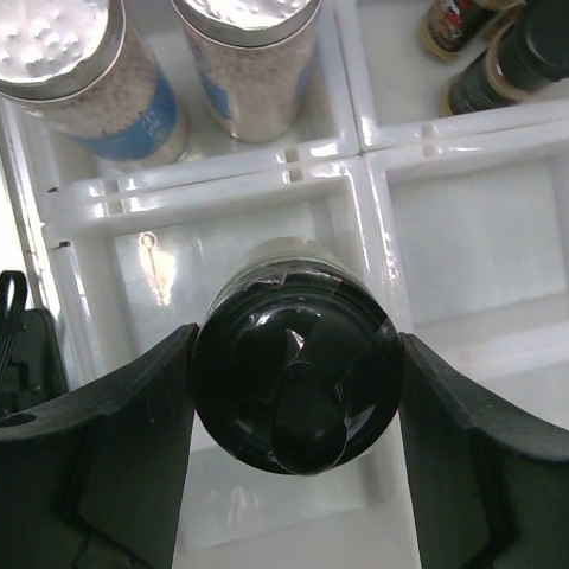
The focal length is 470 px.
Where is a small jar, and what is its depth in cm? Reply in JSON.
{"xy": [251, 46], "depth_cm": 16.6}
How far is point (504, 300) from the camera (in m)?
0.333
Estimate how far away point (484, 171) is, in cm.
32.6
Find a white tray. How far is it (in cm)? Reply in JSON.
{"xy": [397, 80], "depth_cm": 31.3}
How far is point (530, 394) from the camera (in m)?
0.340
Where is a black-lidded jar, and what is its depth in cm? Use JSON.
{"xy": [547, 46], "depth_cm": 21.5}
